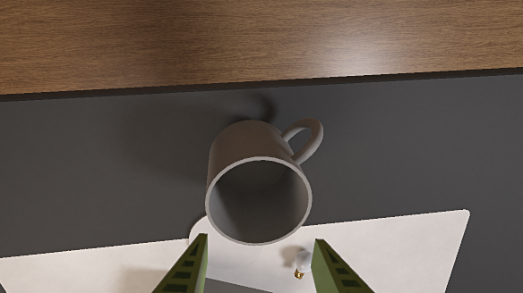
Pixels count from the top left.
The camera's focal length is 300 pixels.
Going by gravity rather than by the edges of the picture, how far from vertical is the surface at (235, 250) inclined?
90 degrees.
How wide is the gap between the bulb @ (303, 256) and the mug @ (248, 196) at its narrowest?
10 cm.
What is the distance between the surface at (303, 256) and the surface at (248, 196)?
12 cm.
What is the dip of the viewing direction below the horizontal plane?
66 degrees.
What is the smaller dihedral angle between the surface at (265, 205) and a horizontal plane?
90 degrees.
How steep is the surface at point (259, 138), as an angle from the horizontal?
90 degrees.
